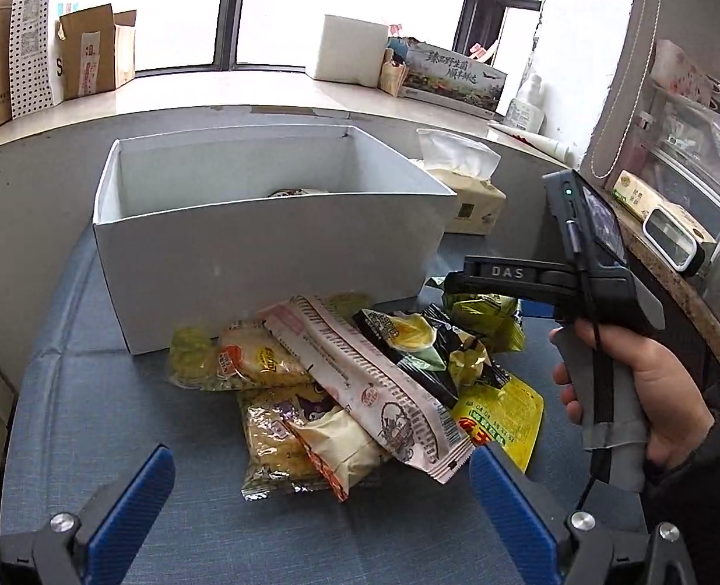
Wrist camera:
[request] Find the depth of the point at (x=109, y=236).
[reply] 180 mm
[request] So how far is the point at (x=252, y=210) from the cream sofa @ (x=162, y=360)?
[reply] Not found
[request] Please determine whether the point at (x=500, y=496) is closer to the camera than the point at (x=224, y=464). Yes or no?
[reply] Yes
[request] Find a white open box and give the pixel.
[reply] (x=268, y=252)
